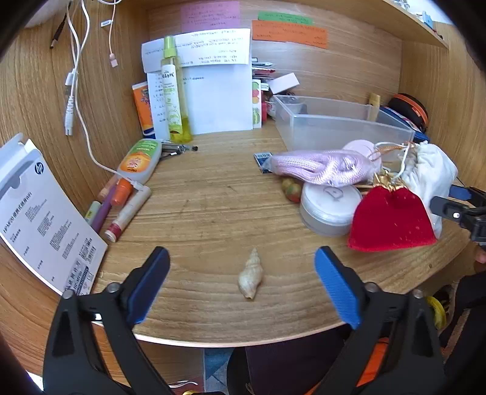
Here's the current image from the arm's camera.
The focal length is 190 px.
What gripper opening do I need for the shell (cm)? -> 1.5 cm
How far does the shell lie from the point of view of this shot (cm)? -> 12.9 cm
